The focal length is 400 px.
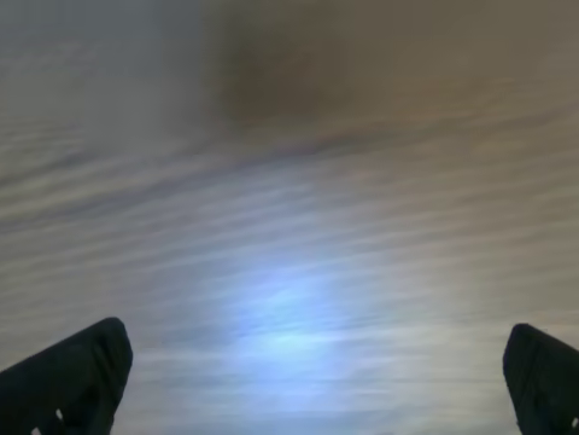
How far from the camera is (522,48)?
8.60 inches

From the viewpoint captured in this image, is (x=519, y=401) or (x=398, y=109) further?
(x=398, y=109)

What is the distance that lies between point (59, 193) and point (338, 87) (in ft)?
0.568

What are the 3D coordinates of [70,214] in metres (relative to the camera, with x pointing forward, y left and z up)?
(0.239, 0.128, 0.002)

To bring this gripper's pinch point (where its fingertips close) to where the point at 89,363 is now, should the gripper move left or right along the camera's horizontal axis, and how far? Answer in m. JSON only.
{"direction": "left", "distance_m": 0.049}

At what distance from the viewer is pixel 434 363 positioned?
9.56 inches

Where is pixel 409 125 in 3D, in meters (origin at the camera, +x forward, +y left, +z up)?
(0.226, -0.070, 0.054)

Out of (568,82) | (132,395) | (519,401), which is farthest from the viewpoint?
(132,395)

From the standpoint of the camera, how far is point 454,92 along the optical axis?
0.223m

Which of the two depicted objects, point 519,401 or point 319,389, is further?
point 319,389

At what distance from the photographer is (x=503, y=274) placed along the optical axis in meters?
0.235

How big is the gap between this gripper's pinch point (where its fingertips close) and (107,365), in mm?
49

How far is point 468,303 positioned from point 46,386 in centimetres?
22.7

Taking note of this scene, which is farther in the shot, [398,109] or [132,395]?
[132,395]

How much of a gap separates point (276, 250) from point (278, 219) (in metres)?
0.019

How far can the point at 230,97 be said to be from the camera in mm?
228

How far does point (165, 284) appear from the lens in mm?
241

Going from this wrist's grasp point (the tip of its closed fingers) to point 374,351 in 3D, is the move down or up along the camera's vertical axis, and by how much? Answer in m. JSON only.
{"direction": "down", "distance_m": 0.052}

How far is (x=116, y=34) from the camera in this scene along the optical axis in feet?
0.741

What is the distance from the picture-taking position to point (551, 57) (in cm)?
21.9

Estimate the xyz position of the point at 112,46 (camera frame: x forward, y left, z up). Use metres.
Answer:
(0.227, 0.098, 0.095)

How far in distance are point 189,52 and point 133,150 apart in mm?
64

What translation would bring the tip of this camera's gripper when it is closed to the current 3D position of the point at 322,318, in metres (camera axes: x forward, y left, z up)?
(0.143, -0.014, -0.030)

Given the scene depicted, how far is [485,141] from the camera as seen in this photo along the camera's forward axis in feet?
0.741

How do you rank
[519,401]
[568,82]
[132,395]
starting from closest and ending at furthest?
[519,401], [568,82], [132,395]

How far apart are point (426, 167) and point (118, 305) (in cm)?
20.2

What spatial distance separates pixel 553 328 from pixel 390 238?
121 mm
